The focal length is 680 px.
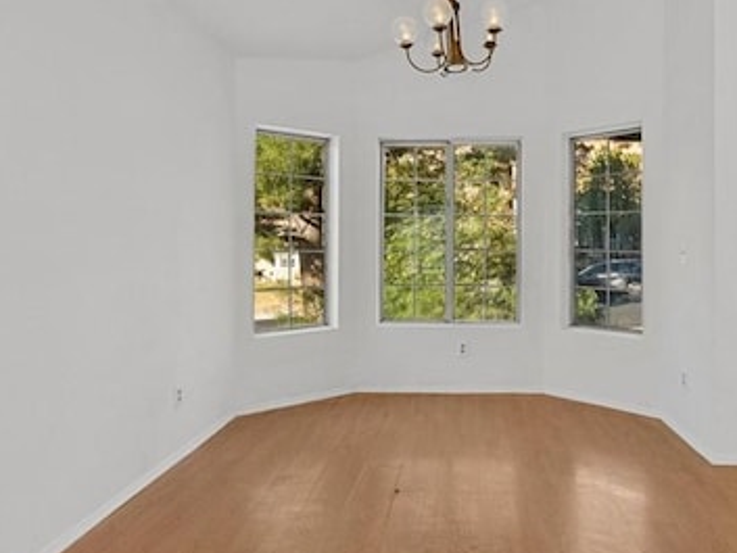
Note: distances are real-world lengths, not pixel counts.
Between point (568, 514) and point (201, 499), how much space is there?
1.79 meters

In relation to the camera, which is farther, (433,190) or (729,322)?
(433,190)

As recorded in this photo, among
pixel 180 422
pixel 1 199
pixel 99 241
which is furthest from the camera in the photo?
pixel 180 422

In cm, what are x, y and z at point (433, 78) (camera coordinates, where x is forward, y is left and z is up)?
(562, -56, 168)

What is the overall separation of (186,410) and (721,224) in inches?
134

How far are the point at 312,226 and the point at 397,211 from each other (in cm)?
74

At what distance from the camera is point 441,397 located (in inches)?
220

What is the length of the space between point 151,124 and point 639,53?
338cm

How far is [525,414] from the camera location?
4977 millimetres

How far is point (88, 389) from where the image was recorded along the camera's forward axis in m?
3.27

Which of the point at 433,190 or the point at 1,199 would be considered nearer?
the point at 1,199

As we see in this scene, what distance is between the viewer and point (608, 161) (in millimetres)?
5162

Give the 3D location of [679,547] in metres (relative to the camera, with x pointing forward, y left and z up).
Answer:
(2.76, -1.29, -1.12)

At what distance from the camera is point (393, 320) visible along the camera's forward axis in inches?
232

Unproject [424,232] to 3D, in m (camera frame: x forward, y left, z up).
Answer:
(5.85, -0.50, 0.39)

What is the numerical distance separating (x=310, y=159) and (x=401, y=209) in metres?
0.88

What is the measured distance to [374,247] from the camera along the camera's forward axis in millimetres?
5816

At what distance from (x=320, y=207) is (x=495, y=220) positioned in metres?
1.49

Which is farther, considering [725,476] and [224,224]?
[224,224]

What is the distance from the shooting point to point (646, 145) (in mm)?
4715

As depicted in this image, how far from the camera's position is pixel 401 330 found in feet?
19.1

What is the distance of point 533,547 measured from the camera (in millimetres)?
2814

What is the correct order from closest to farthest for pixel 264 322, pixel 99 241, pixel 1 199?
pixel 1 199 < pixel 99 241 < pixel 264 322
